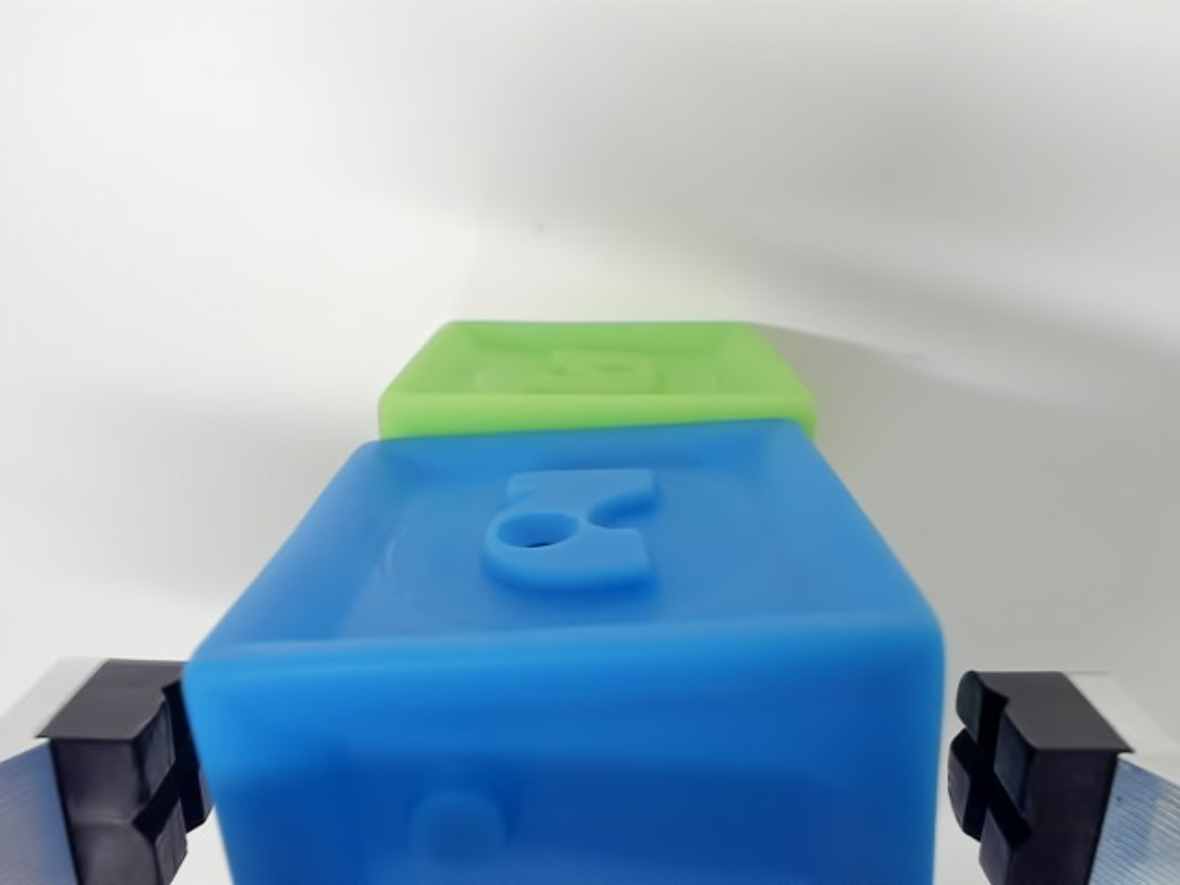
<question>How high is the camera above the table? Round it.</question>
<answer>17cm.</answer>
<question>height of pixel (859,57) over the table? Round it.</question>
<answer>0cm.</answer>
